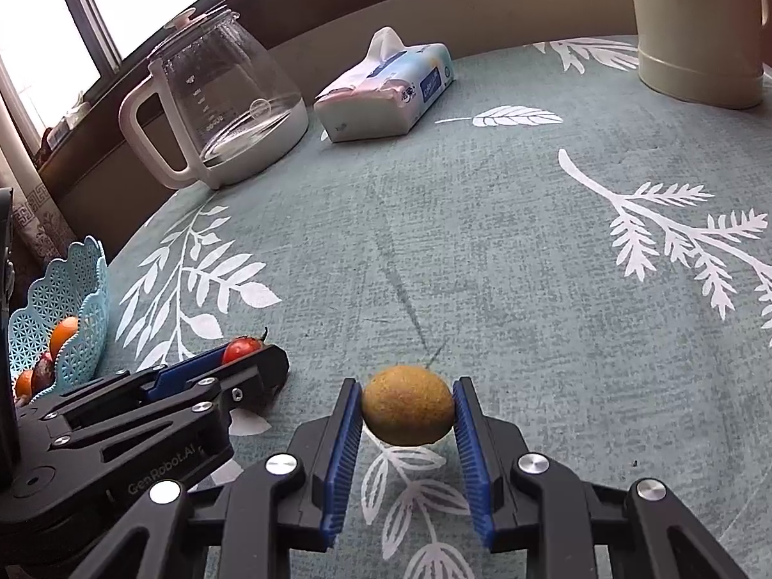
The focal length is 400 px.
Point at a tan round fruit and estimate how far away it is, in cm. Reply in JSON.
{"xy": [405, 405], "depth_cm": 10.9}
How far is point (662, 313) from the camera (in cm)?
13.3
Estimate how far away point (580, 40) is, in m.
0.359
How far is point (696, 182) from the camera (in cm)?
17.0
